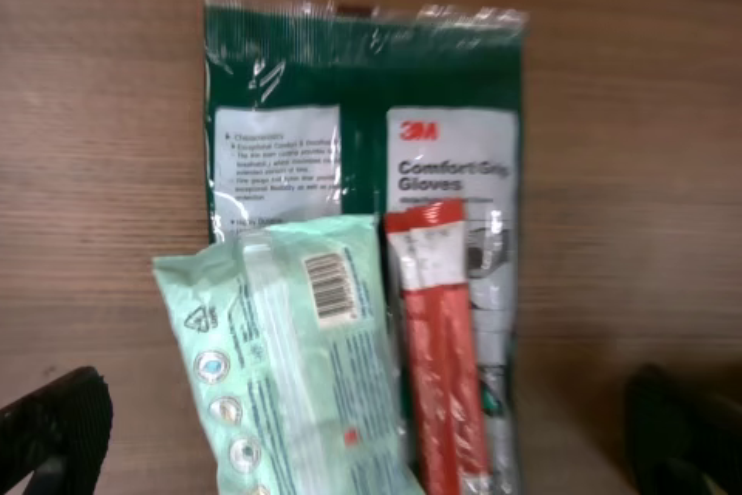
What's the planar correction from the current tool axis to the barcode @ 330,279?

Left: 15 millimeters; down: 32 millimeters

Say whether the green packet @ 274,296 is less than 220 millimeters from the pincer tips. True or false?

True

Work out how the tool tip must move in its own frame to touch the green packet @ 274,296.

Left: 35 millimeters; down: 35 millimeters; forward: 82 millimeters

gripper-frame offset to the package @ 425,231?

Right: 23 millimeters; down: 23 millimeters; forward: 112 millimeters

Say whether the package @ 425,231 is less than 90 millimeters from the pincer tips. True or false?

False

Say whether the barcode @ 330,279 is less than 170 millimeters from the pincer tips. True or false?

True

